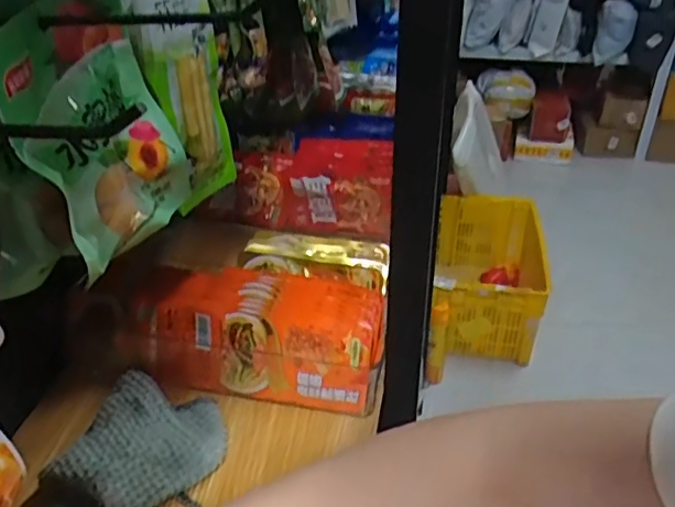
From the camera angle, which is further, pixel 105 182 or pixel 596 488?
pixel 105 182

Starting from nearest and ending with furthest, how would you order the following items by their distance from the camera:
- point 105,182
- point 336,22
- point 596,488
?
point 596,488
point 105,182
point 336,22

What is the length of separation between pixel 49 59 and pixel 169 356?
0.270 m

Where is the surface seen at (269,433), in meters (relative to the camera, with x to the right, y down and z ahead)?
(-0.056, 0.148, 0.505)

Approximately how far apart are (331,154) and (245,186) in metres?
0.119

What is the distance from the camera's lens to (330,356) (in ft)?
1.655

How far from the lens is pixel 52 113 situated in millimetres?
353

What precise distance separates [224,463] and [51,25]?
0.327m

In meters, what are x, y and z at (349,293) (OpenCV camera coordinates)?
(0.011, 0.035, 0.546)

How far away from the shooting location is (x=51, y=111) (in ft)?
1.157

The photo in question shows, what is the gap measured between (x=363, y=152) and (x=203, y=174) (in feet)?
0.925

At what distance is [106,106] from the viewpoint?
387 millimetres

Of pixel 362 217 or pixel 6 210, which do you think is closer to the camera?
pixel 6 210

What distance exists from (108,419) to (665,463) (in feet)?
1.323

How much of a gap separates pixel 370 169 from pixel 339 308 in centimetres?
25.2

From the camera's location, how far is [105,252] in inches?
15.78

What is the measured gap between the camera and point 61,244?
389 millimetres

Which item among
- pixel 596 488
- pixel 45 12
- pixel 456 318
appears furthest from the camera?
pixel 456 318

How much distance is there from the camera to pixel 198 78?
0.493 m

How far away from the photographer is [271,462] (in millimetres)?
485

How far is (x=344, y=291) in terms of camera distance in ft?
1.793

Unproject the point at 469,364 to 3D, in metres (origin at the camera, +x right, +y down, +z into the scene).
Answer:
(0.428, 0.360, 1.990)
